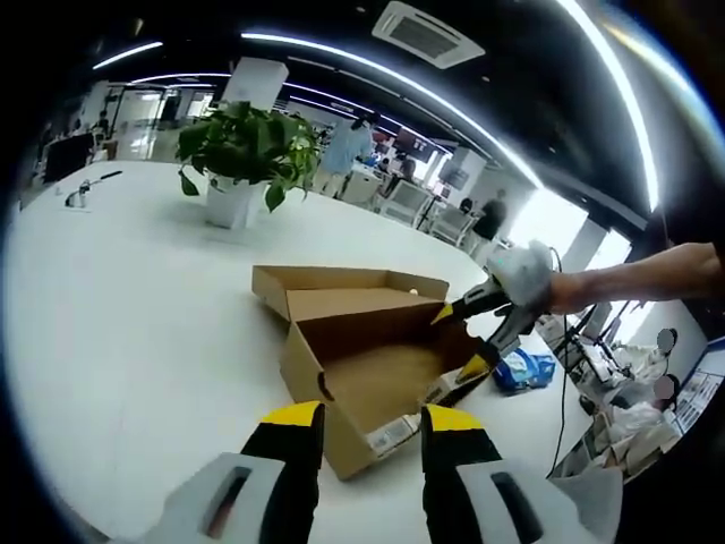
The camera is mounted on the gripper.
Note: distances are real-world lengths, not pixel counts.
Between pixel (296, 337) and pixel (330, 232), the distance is 51.9 centimetres.
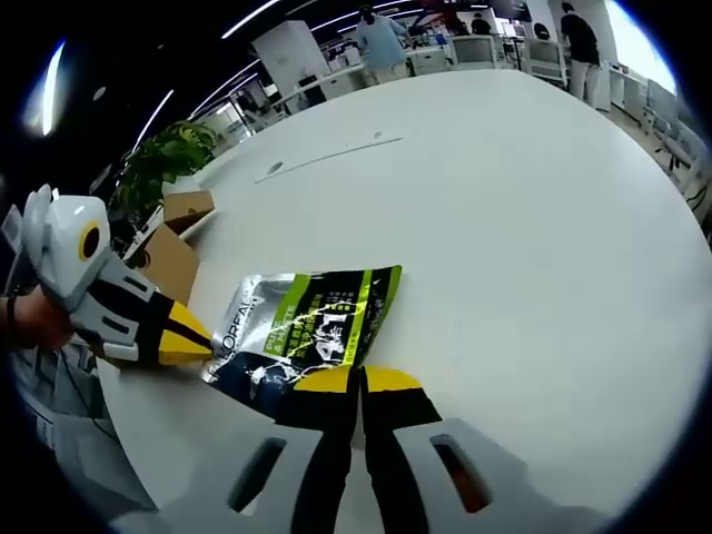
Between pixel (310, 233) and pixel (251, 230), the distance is 11.1 centimetres.
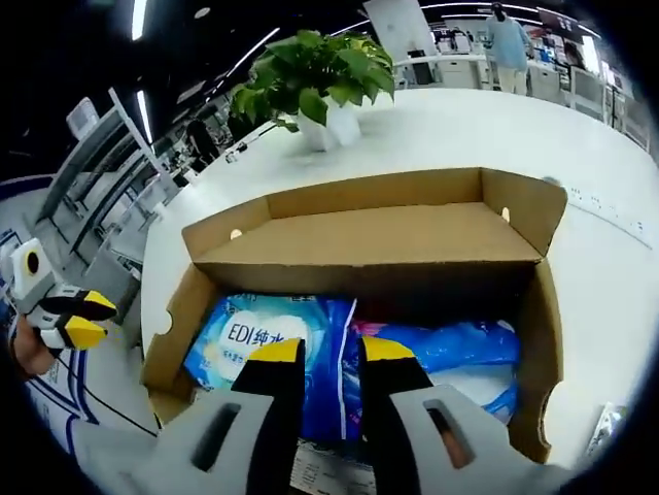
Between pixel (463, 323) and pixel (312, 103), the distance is 37.5 centimetres.
